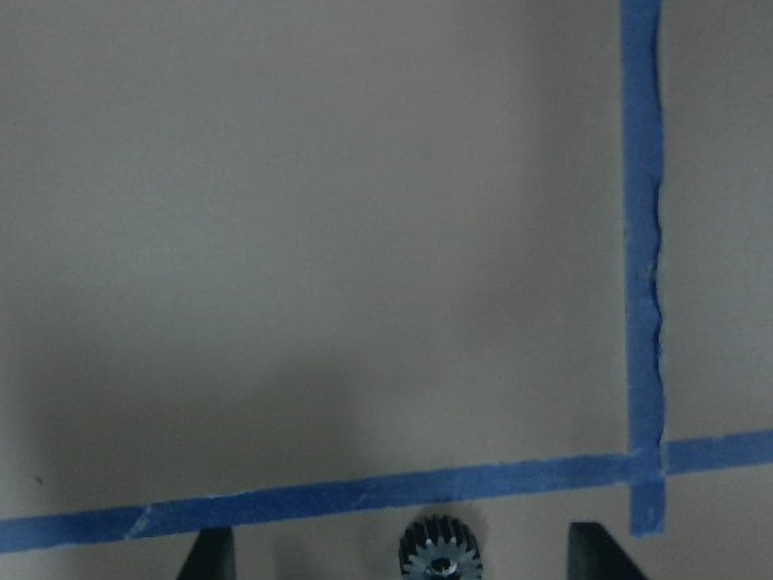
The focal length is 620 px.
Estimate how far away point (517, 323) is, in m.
0.16
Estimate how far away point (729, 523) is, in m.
0.17
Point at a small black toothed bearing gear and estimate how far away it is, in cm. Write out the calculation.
Location: (440, 554)
Opposite edges: (400, 560), (480, 560)
Size in pixels = 480 - 400 = 80 px
True size ≈ 2.1 cm
Depth = focal length × true size / size in pixels = 620 × 2.1 / 80 = 16.3 cm
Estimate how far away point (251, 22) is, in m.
0.14
